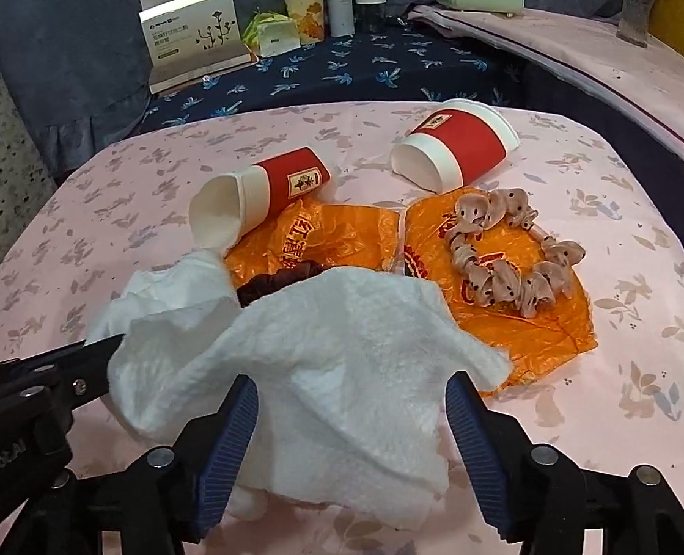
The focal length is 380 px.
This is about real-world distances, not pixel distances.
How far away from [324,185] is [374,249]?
54 millimetres

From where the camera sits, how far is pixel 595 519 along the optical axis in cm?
5.6

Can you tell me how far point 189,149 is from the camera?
376 millimetres

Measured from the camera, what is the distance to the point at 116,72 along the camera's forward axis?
2.155 ft

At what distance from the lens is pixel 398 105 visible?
1.246 feet

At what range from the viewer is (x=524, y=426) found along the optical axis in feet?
0.493

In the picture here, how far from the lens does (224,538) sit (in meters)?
0.132

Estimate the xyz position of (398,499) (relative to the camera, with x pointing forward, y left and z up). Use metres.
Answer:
(0.121, -0.021, -0.082)

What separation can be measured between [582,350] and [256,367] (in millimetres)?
138

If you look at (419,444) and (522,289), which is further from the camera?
(522,289)

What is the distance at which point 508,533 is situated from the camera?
2.30 inches

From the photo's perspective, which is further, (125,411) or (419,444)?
(419,444)

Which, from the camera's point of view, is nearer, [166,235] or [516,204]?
[516,204]

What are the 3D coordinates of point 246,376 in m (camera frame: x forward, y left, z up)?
(0.110, 0.029, -0.030)

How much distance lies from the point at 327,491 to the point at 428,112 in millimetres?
356

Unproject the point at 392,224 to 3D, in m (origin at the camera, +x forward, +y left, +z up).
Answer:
(0.218, -0.029, 0.031)

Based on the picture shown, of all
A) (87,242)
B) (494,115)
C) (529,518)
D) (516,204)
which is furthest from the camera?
(87,242)

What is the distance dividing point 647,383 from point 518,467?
0.488ft

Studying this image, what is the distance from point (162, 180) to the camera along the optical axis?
1.105ft

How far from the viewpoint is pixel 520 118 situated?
352mm

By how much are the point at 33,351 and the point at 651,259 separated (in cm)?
45.6

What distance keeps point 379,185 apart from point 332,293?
0.555 feet

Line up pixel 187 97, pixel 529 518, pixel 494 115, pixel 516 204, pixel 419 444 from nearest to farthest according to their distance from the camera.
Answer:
pixel 529 518, pixel 419 444, pixel 516 204, pixel 494 115, pixel 187 97
